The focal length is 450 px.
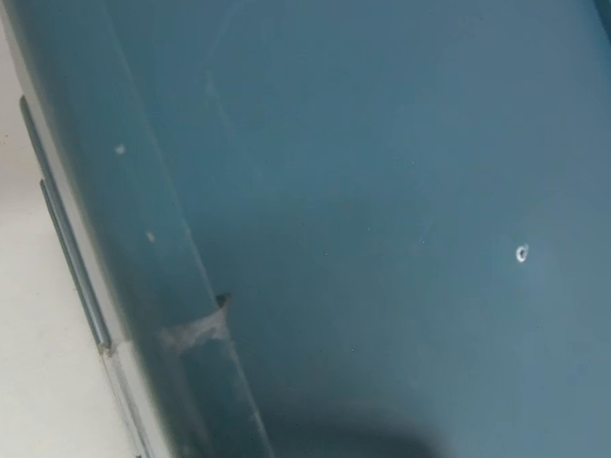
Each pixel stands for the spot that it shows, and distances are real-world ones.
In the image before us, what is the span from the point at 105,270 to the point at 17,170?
240 mm

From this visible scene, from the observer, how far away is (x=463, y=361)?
0.108m

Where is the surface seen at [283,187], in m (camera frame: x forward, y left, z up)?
(0.097, 0.004, 0.008)

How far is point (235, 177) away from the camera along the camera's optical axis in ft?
0.303

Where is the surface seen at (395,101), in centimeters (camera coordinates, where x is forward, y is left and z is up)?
(11.5, -2.3, 3.0)

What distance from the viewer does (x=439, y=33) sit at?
0.128 m

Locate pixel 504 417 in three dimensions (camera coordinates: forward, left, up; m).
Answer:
(0.109, -0.049, -0.044)

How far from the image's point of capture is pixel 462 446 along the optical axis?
10.2 centimetres

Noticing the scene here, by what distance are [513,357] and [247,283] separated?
73mm

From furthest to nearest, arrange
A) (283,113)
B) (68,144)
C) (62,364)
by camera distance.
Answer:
(62,364)
(283,113)
(68,144)

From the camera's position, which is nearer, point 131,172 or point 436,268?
point 131,172

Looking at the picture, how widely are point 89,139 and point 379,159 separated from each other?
0.205 feet

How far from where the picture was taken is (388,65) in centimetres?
11.6

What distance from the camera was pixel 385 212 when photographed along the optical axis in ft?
0.351

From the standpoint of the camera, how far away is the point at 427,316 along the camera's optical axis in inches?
4.19

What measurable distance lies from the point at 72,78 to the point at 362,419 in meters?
0.081

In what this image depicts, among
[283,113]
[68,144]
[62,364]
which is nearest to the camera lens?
[68,144]

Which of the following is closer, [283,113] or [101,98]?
[101,98]

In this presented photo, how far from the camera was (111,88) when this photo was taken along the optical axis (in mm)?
81

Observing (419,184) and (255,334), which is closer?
(255,334)

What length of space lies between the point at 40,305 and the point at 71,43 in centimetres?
22.4

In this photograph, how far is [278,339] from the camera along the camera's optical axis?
0.297 ft
